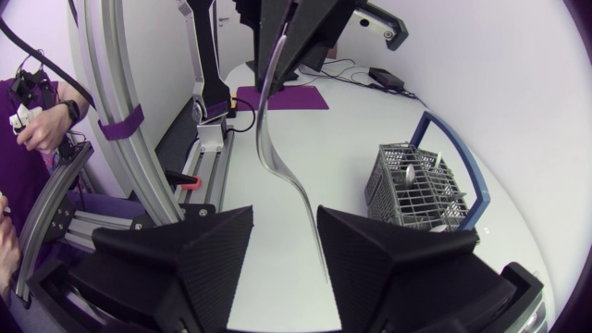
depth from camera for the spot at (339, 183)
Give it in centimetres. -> approx. 45.5 centimetres
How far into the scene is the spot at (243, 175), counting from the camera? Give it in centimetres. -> approx. 46.4 centimetres
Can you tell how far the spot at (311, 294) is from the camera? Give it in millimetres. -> approx. 265 millimetres
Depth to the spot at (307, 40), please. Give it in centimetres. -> approx. 8.2 centimetres
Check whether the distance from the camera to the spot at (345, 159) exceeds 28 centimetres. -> yes
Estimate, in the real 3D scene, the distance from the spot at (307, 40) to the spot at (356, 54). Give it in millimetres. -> approx. 1892 millimetres
